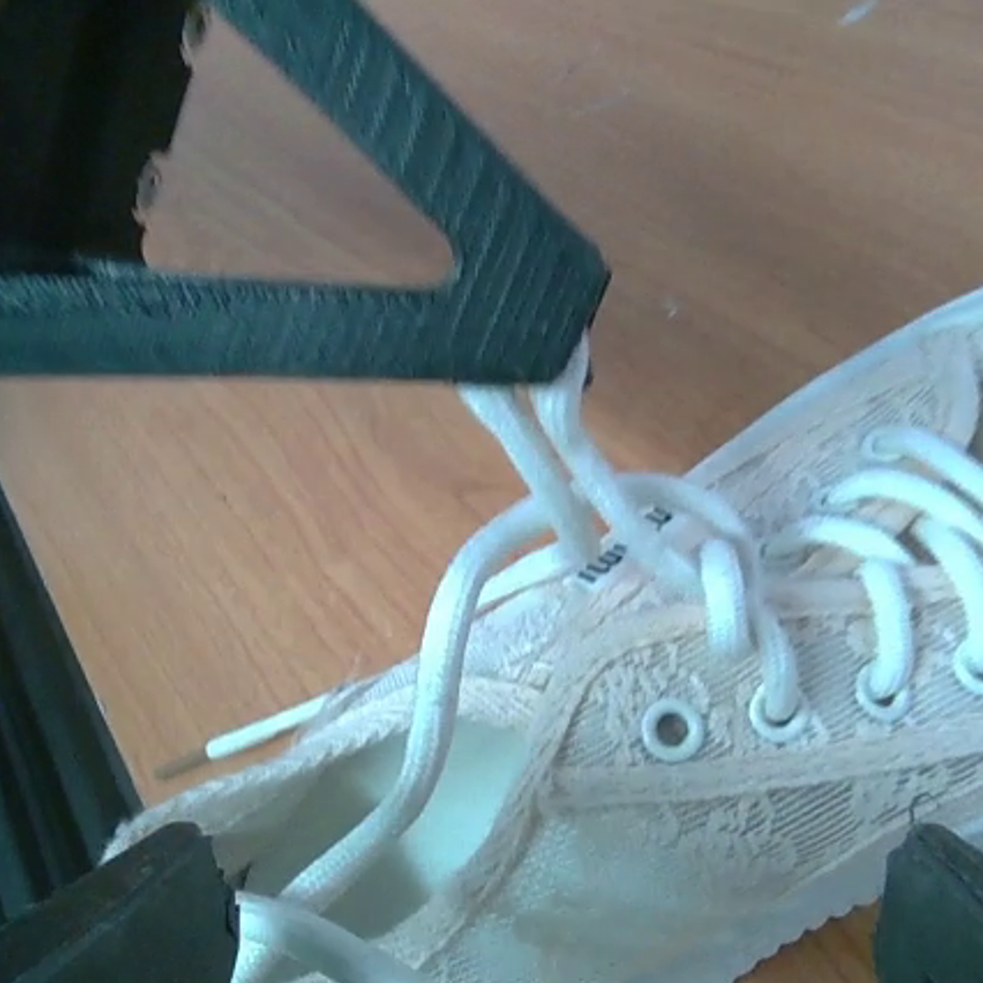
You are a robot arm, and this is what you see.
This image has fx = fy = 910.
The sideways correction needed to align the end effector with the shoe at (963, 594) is 6.1 centimetres to the right.
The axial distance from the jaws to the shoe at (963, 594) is 4.8 centimetres.
